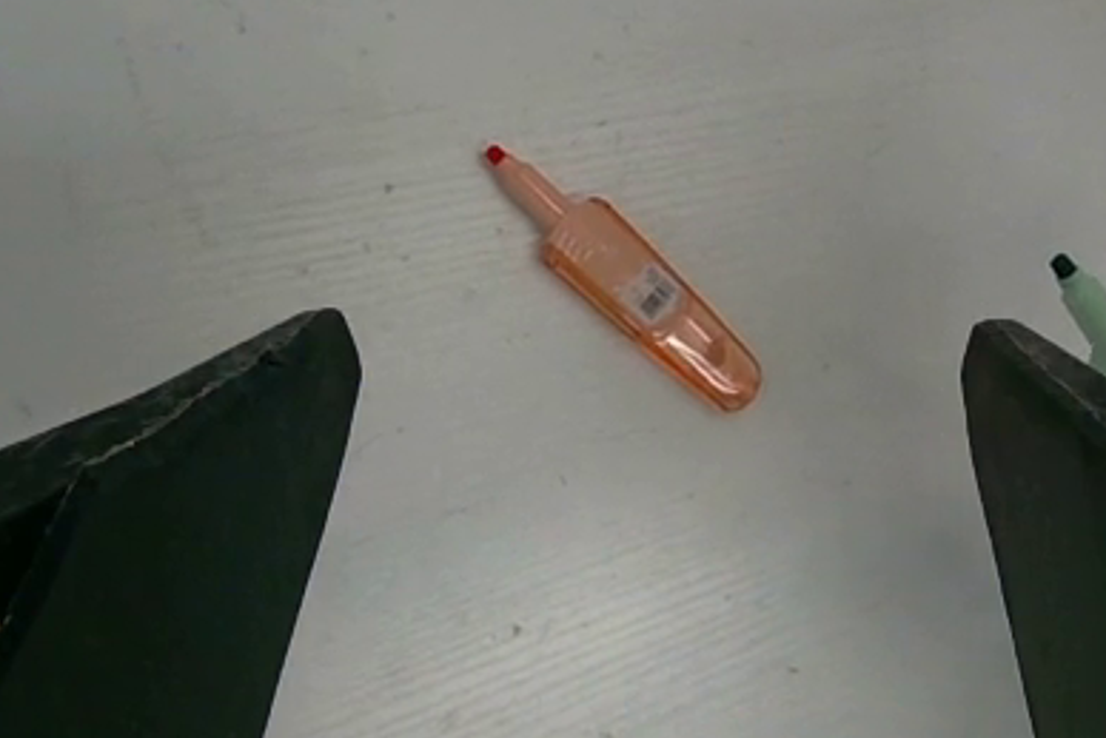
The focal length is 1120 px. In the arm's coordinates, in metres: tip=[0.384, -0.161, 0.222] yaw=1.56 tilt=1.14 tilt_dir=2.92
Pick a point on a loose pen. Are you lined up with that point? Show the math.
Loose pen: pixel (631, 289)
Going straight down, the gripper lands at: (400, 401)
Gap right in the picture ≈ 0.067 m
Gap up in the picture ≈ 0.036 m
Picture right, in the arm's axes = (cos(yaw), sin(yaw)) = (cos(1.56), sin(1.56)) = (0.011, 1.000)
Picture up, in the arm's axes = (-sin(yaw), cos(yaw)) = (-1.000, 0.011)
Move = gap right * picture right + gap up * picture up = 0.067 * (0.011, 1.000) + 0.036 * (-1.000, 0.011) = (-0.035, 0.067) m
New position = tip + move = (0.384, -0.161) + (-0.035, 0.067) = (0.349, -0.094) m
Length of the move = sqrt((-0.035)^2 + 0.067^2) = 0.076 m
Lined up (within 0.02 m)? 0.076 >= 0.02, so no
